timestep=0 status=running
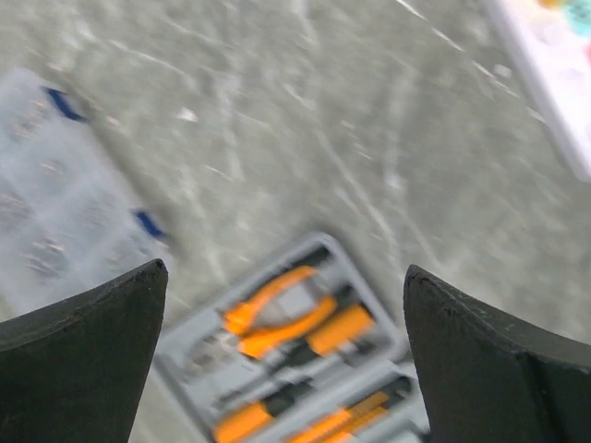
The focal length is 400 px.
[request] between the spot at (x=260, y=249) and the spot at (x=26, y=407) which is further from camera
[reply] the spot at (x=260, y=249)
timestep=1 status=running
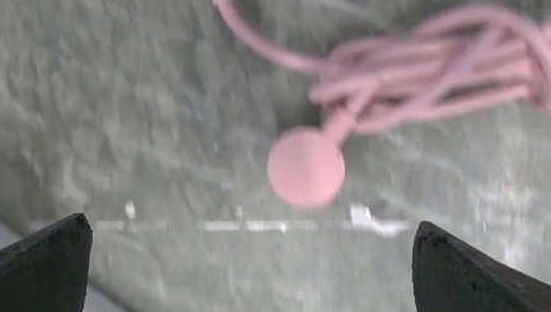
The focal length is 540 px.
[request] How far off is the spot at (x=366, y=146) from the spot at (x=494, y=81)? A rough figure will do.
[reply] 7 centimetres
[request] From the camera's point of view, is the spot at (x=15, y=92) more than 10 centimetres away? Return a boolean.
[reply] true
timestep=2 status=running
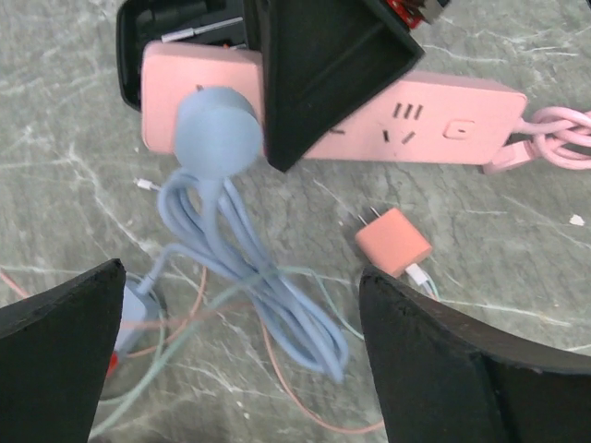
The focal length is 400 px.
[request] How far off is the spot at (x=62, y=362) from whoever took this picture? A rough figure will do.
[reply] 10 centimetres
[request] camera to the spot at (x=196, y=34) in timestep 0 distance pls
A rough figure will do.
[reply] 34 centimetres
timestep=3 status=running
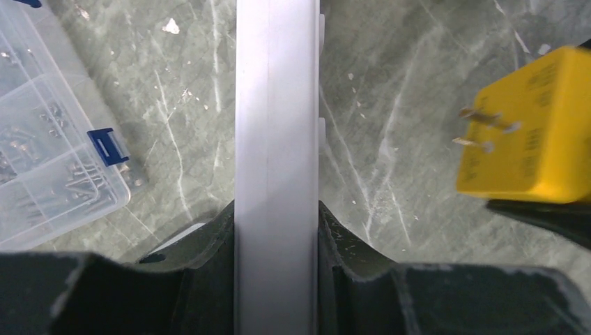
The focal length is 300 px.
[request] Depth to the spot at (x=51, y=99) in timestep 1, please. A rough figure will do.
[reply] 29 centimetres
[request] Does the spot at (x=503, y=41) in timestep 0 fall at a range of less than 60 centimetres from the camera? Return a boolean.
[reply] true
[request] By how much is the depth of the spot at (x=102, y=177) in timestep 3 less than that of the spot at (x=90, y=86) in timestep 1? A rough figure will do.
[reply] 8 centimetres
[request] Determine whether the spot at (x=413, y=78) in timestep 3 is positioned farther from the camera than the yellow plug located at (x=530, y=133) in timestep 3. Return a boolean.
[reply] true
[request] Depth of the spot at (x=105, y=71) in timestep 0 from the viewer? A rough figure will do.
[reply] 35 centimetres
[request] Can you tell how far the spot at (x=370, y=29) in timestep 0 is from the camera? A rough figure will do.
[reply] 32 centimetres
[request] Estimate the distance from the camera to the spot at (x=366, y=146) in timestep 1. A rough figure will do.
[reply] 28 centimetres
